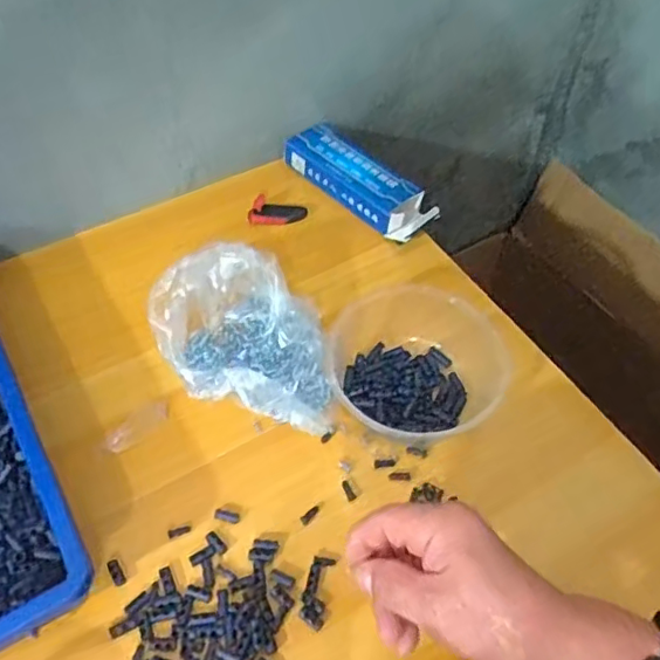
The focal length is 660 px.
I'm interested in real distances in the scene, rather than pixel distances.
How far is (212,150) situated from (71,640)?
1.565ft

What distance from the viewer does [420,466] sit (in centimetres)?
52.2

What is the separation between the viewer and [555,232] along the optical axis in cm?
101.5

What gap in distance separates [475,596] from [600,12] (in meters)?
0.783

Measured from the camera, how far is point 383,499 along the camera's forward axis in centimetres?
50.4

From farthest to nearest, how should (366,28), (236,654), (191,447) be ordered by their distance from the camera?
(366,28) > (191,447) > (236,654)

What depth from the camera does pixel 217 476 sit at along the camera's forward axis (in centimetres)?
51.3

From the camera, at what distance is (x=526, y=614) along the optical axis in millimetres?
336

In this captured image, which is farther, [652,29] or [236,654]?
[652,29]

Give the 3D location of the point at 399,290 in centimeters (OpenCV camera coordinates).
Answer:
(6.0, -3.4, 56.1)

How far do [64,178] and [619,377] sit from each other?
0.832m

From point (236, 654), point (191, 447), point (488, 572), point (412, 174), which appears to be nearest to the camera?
point (488, 572)

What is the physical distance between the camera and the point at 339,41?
0.727 metres

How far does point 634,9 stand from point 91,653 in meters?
0.882

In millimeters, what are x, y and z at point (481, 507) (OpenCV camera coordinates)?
(118, 138, 513)

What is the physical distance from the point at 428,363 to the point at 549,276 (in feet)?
1.841

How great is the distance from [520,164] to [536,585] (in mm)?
749

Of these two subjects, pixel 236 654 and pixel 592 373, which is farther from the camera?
pixel 592 373

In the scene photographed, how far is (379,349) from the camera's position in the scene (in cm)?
58.4

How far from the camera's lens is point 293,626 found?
1.474 feet

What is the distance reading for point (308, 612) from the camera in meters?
0.455

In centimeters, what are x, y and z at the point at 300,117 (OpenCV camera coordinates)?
(-3.4, -24.1, 74.3)

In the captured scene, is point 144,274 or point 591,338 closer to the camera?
point 144,274
